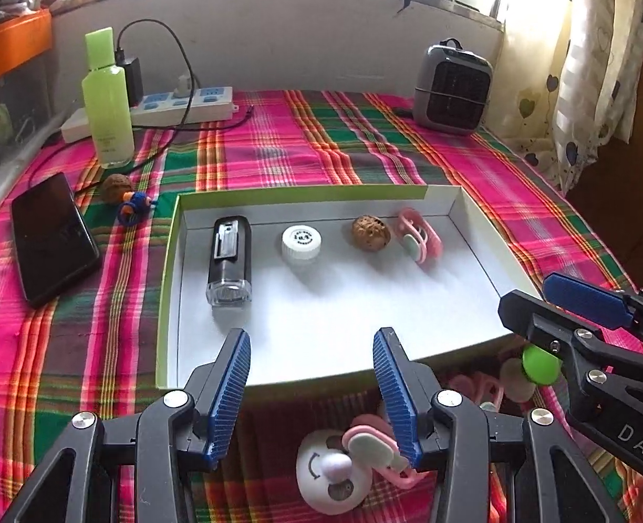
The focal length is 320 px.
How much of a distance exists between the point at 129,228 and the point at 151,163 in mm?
108

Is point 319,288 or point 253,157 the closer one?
point 319,288

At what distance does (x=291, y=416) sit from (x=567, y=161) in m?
0.676

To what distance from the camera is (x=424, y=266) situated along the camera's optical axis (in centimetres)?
24.5

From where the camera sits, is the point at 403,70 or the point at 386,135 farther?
the point at 403,70

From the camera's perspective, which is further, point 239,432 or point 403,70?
point 403,70

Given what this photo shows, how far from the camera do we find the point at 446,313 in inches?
8.55

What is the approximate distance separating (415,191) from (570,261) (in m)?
0.203

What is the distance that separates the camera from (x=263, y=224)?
0.829 feet

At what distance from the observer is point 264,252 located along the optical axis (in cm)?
23.4

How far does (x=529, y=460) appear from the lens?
5.4 centimetres

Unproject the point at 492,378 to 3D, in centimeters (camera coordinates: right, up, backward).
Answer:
(10.3, -7.0, -16.6)

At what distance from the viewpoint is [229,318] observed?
194mm

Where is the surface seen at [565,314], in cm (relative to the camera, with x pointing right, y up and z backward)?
(10.3, -2.3, -10.6)

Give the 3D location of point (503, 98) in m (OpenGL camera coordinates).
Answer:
(0.436, 0.381, -0.608)

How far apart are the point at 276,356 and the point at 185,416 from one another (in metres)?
0.112

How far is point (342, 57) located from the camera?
21.01 inches

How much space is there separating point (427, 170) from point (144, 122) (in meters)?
0.359

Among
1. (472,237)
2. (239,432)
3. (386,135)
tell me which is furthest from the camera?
(386,135)

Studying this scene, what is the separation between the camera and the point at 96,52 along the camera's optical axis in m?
0.205

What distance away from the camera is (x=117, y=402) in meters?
0.146

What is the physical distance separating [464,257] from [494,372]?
105 mm

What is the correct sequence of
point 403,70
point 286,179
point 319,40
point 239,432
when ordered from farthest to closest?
1. point 403,70
2. point 319,40
3. point 286,179
4. point 239,432
